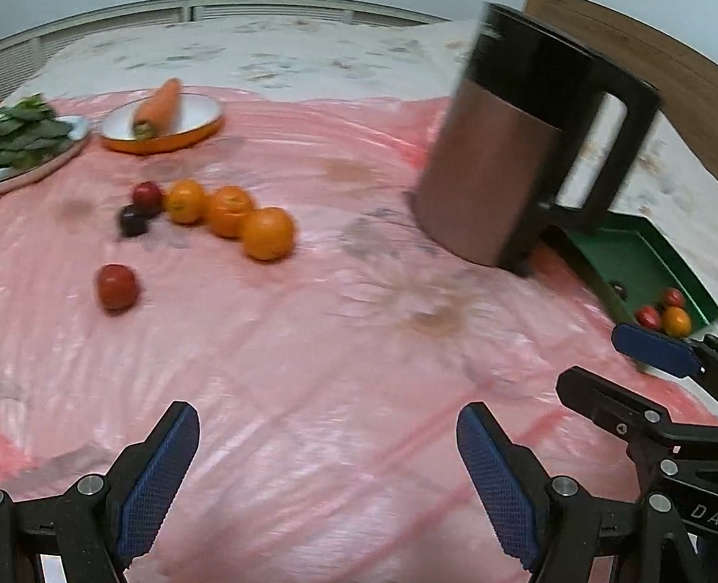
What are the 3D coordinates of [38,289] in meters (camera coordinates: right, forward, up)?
(-0.239, 0.210, 0.004)

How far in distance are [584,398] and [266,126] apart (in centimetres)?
45.5

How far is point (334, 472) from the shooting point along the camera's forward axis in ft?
0.59

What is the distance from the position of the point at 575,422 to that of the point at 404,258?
18.9cm

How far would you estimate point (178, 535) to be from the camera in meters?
0.14

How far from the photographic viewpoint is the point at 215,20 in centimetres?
101.1

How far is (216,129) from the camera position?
42.6cm

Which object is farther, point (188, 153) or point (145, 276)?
point (188, 153)

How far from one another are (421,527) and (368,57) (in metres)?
0.99

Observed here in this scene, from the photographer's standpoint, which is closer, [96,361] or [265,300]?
[96,361]

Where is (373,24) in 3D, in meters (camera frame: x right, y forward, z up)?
(0.112, 1.694, 1.455)

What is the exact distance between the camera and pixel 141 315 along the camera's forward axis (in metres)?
0.23

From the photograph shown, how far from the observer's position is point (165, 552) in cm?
13.5

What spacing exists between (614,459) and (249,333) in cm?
27.0

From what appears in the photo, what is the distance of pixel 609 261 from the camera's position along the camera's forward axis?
414 mm

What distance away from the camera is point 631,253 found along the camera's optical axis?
454 mm

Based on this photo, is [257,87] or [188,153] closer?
[188,153]
